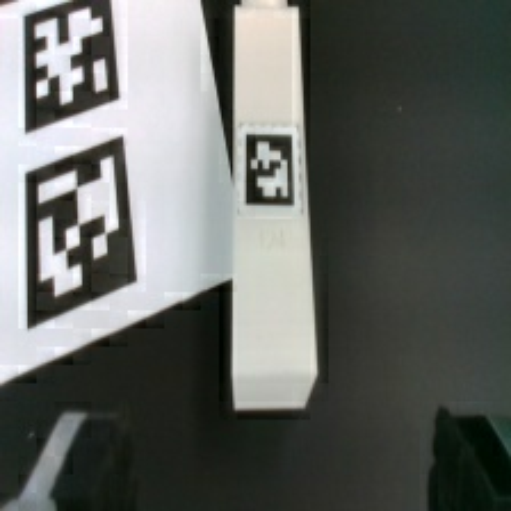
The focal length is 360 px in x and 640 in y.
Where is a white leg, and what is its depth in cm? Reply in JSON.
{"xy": [270, 217], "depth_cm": 14.4}
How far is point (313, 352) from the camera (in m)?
0.130
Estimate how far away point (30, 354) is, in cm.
15.7
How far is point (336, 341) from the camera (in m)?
0.162
